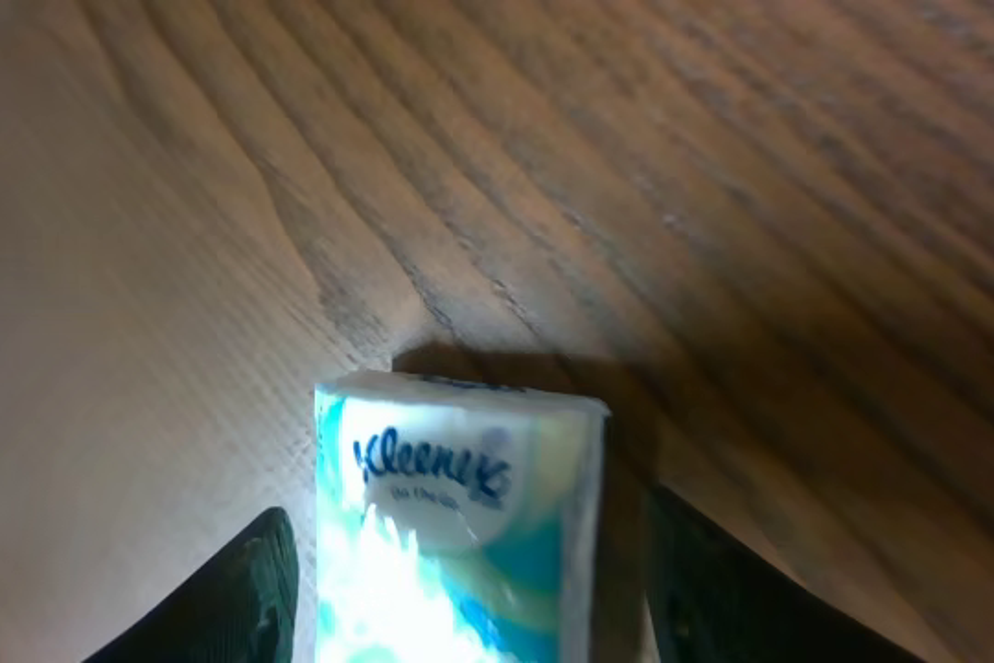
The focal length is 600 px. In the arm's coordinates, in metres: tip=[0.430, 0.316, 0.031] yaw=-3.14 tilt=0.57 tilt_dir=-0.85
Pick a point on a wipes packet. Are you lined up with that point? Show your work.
Wipes packet: pixel (459, 461)
Where the gripper would land: (456, 539)
Offset right in the image: about 0.000 m
Offset up in the image: about 0.013 m
Image right, in the arm's axes = (cos(yaw), sin(yaw)) = (cos(-3.14), sin(-3.14)) = (-1.000, -0.002)
Image up, in the arm's axes = (-sin(yaw), cos(yaw)) = (0.002, -1.000)
Move = offset right * image right + offset up * image up = 0.000 * (-1.000, -0.002) + 0.013 * (0.002, -1.000) = (0.000, -0.013) m
Target = tip + move = (0.430, 0.316) + (0.000, -0.013) = (0.430, 0.303) m
Distance to move = sqrt(0.000^2 + (-0.013)^2) = 0.013 m
Lined up (within 0.02 m)? 0.013 < 0.02, so yes
